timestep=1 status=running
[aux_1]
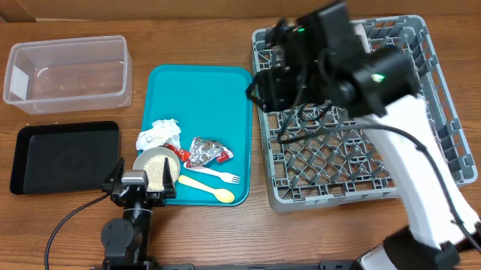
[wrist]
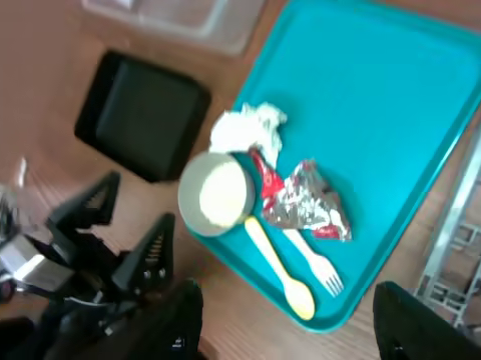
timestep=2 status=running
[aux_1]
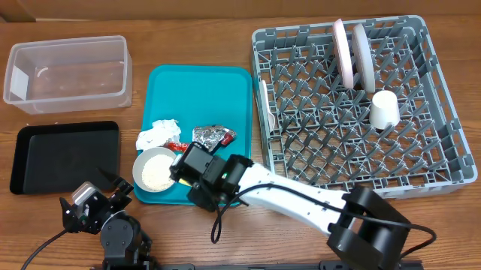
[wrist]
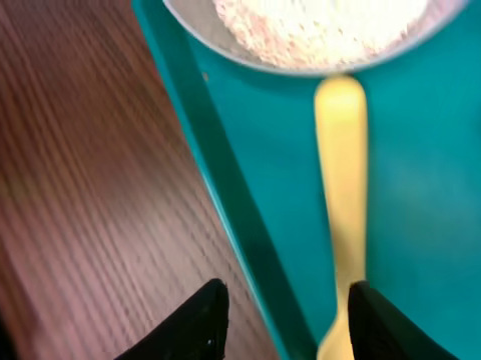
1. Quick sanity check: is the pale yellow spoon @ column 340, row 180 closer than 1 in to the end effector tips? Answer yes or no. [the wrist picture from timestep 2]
No.
